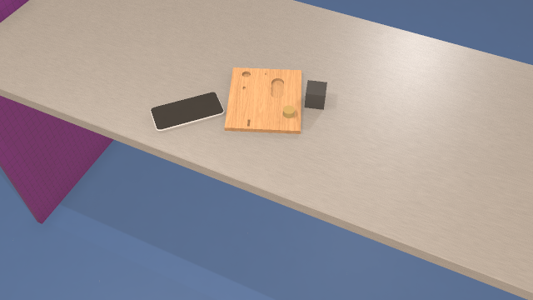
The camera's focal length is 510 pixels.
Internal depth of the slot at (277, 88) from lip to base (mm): 8
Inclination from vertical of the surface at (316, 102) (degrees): 0
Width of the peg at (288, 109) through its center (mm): 25
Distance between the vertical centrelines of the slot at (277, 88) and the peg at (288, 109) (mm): 83
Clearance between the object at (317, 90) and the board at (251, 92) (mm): 8
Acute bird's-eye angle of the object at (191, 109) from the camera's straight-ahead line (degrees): 69
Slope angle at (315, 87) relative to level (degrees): 0
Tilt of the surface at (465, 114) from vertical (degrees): 90
